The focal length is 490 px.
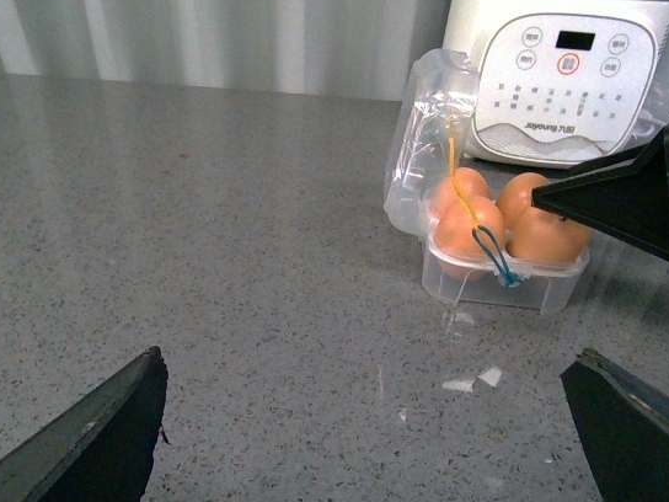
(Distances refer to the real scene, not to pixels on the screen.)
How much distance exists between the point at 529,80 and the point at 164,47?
53.8 centimetres

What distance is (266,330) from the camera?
0.286m

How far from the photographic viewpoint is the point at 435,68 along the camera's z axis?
0.930 ft

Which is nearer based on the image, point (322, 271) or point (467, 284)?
point (467, 284)

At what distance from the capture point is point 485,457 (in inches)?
8.71

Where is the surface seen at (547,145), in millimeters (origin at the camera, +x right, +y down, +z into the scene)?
(211, -104, 492)

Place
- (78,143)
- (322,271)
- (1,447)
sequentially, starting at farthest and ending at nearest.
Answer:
(78,143), (322,271), (1,447)

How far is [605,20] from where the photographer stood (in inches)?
17.15

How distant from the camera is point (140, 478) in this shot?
87 mm

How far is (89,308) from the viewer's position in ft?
0.963

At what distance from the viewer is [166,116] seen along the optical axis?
2.068 ft

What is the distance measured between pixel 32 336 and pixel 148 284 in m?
0.073

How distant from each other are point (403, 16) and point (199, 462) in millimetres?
668

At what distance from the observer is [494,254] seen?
0.300 meters

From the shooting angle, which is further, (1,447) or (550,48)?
(550,48)

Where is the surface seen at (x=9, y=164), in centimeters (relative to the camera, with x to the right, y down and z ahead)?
(-31.9, -8.5, 47.1)

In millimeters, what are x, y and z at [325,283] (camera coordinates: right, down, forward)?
(-6, 22, 330)

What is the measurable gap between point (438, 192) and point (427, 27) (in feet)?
1.567

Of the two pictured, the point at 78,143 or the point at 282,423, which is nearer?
the point at 282,423

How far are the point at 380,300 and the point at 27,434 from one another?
0.669ft

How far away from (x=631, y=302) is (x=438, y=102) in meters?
0.195

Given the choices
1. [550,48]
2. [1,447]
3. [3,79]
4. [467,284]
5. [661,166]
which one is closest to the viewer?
[1,447]

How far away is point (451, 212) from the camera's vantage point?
0.310m
